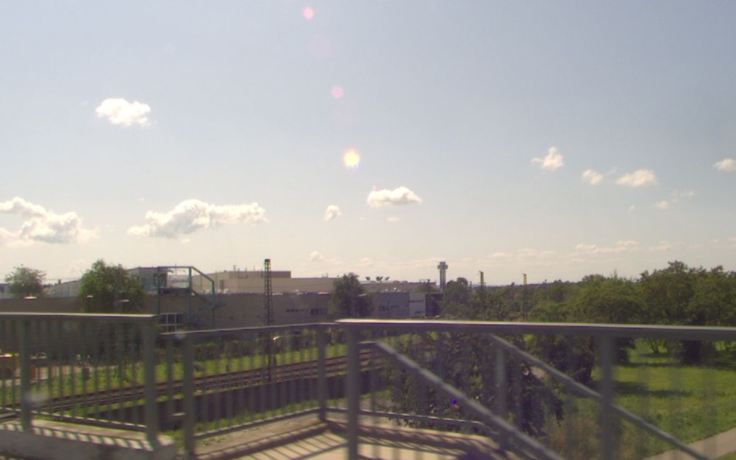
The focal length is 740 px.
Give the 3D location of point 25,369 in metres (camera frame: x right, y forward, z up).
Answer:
(-2.86, 6.26, -1.13)

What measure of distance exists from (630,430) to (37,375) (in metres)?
41.7

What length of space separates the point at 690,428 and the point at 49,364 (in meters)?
46.9

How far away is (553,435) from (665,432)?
1116 centimetres

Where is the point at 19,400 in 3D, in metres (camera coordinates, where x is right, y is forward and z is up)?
(-2.91, 6.27, -1.38)

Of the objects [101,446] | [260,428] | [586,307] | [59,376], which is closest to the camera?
[59,376]

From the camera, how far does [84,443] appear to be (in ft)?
150

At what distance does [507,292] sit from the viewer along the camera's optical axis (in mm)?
33350

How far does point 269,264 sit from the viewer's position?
78002 millimetres

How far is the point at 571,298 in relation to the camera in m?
72.5

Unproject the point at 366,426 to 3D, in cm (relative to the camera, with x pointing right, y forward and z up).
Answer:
(-9, 4964, -1291)

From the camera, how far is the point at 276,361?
6488 mm

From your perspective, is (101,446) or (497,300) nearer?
(497,300)

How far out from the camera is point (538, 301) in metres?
67.9

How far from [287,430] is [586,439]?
65.8 feet

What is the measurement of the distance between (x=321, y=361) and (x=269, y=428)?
1756 inches

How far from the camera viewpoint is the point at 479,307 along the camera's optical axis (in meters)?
34.3

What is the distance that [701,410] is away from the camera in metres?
51.3

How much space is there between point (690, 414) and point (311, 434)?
25.8m

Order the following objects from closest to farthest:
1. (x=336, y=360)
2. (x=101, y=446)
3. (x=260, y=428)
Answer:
1. (x=336, y=360)
2. (x=101, y=446)
3. (x=260, y=428)

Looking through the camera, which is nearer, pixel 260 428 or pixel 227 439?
pixel 227 439

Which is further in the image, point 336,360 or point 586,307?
point 586,307

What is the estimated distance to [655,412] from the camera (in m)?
48.6
